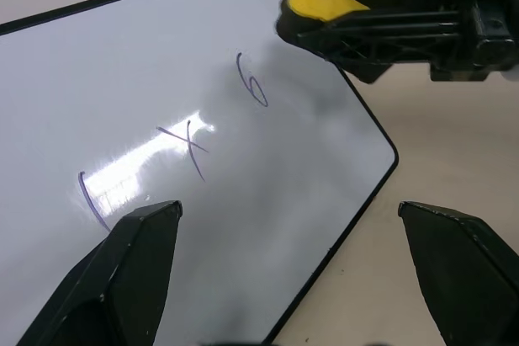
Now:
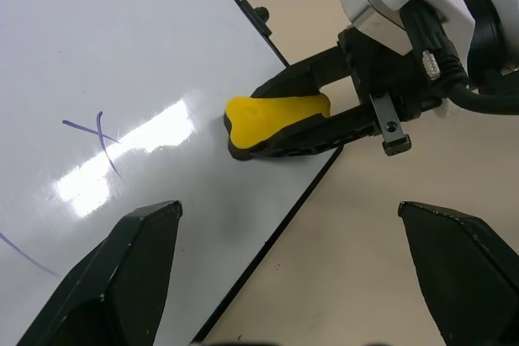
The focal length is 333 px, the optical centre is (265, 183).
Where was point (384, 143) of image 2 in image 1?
moved
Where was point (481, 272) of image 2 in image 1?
on the gripper
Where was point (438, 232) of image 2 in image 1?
on the gripper
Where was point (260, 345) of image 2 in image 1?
on the gripper
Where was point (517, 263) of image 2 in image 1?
on the gripper
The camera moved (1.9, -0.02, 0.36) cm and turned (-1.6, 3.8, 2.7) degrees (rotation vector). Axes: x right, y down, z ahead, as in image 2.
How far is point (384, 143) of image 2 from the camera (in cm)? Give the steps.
Same point in image 1: it moved, so can't triangulate
Depth by eye ≈ 17.1 cm
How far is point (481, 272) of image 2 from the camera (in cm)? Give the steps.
Same point in image 1: it moves with the camera, so can't triangulate
Depth by eye ≈ 6.7 cm
